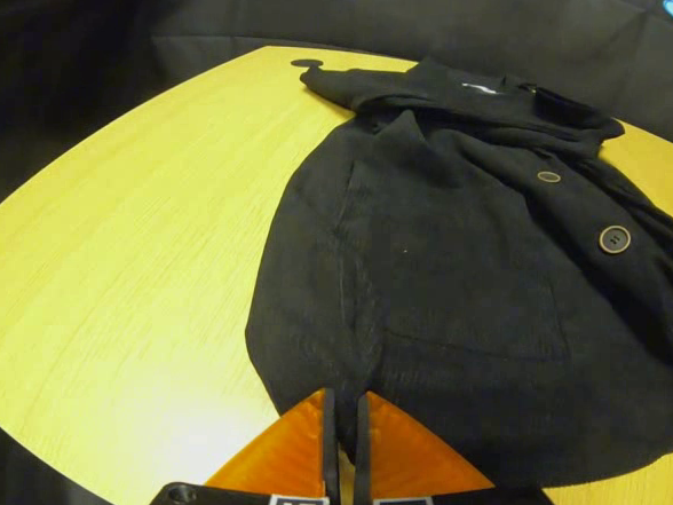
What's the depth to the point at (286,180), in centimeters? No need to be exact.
The depth is 25 cm.
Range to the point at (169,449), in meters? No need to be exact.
Around 0.12 m.
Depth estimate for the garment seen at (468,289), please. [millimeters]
Estimated at 181 mm.
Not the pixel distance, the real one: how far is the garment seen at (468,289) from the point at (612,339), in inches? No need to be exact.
Roughly 4 in in a straight line.
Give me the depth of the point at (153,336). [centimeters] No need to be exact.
It's roughly 16 cm from the lens.
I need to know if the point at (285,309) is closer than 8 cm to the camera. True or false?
False.
